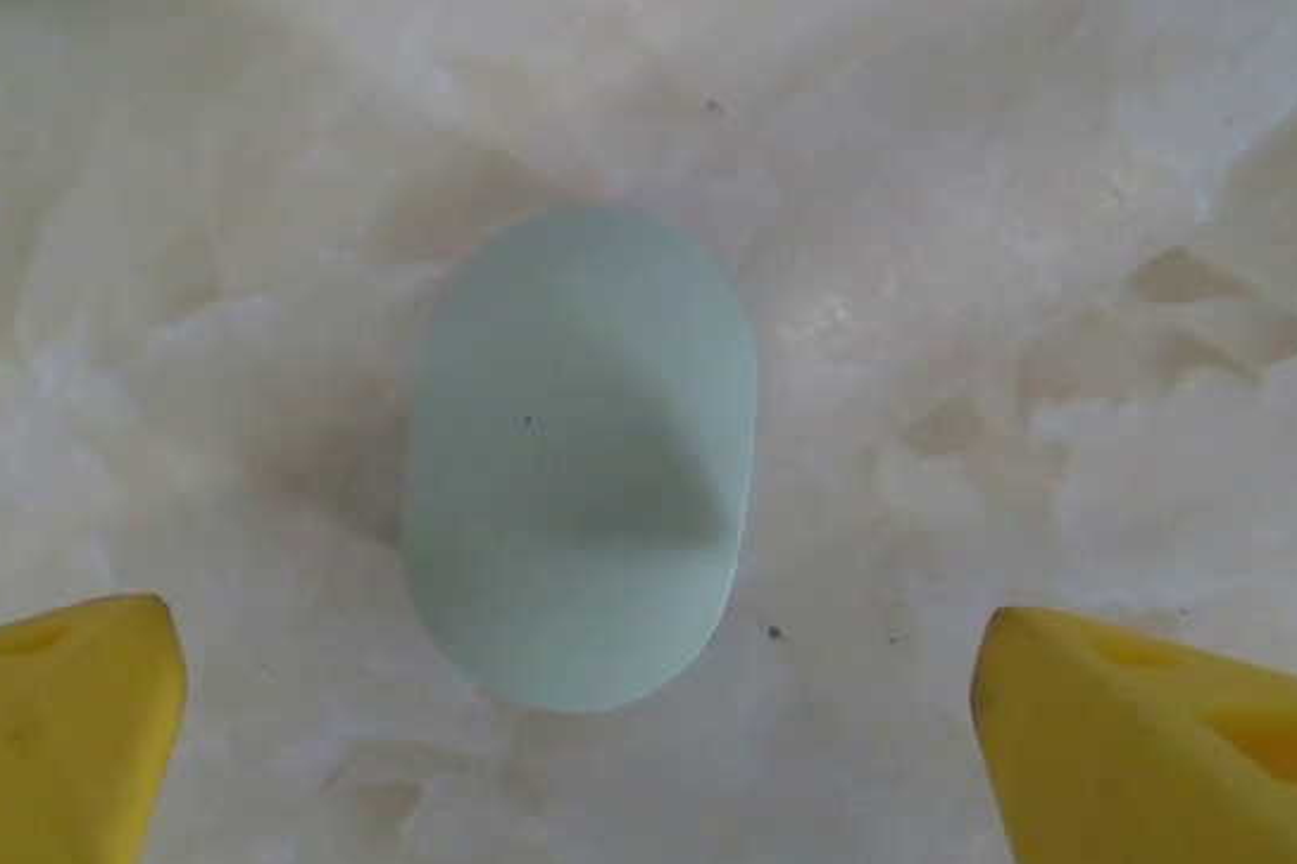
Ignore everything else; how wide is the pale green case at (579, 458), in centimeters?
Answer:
4.0 centimeters
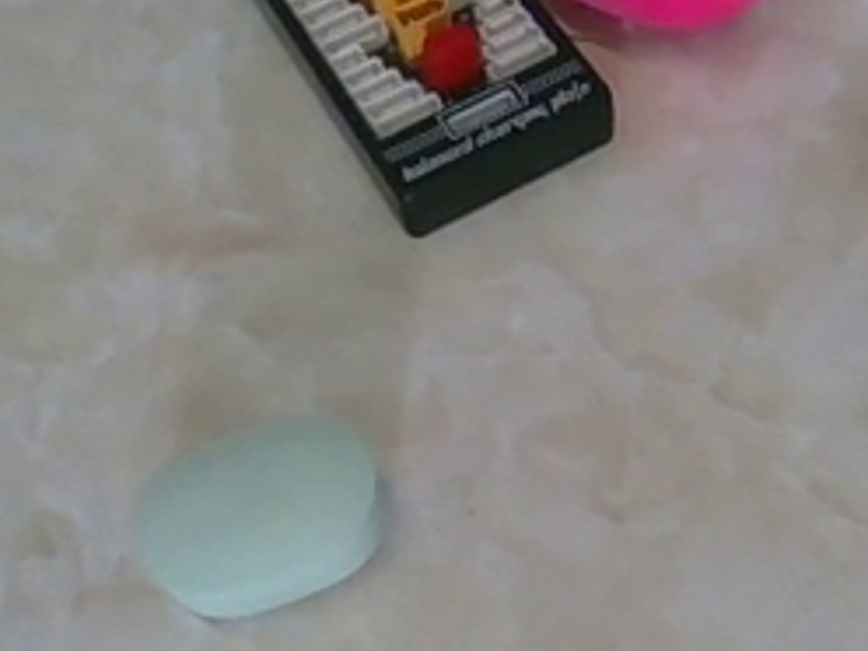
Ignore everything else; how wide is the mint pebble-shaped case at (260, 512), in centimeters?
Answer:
5.9 centimeters
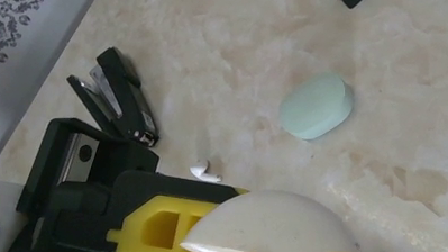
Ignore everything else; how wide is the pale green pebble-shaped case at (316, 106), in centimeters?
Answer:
4.3 centimeters
